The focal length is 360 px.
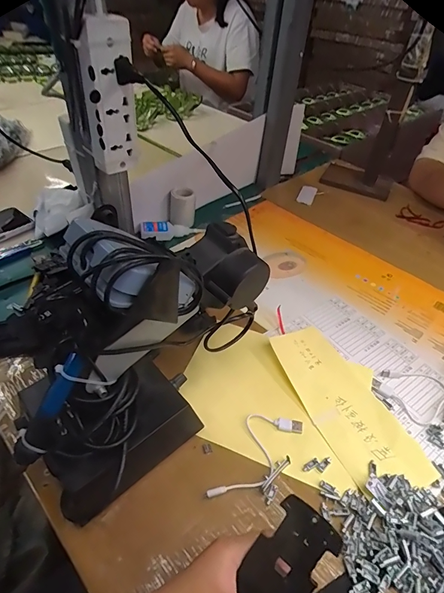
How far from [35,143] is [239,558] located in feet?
3.102

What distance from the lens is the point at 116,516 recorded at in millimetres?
333

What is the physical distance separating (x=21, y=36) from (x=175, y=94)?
3.853ft

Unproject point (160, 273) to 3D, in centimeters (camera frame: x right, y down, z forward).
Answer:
(-4.1, -1.5, 24.2)

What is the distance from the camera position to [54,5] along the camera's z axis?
38.6cm

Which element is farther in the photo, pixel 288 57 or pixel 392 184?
pixel 392 184

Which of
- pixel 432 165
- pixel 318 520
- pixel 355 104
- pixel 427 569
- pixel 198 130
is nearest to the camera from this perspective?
pixel 318 520

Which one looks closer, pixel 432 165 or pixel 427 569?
pixel 427 569

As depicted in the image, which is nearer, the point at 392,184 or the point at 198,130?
the point at 392,184

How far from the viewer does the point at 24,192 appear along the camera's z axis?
2.853 ft

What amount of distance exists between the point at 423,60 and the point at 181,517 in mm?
807

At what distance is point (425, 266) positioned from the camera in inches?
24.86

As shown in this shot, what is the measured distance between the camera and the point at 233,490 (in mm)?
347

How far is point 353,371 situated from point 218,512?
23.2 centimetres

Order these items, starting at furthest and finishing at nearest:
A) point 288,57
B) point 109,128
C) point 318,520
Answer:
point 288,57 > point 109,128 > point 318,520

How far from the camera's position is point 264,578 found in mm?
261

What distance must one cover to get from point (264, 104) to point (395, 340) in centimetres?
50.9

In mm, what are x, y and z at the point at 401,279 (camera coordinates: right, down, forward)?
(296, -28, 600)

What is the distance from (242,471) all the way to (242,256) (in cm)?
21.2

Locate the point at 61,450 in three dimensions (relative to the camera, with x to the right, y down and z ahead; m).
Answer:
(-0.133, 0.128, 0.303)

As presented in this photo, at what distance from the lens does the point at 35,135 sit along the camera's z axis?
91.4cm

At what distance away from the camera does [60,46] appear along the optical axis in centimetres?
41.5

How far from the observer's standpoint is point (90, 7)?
37.0 cm
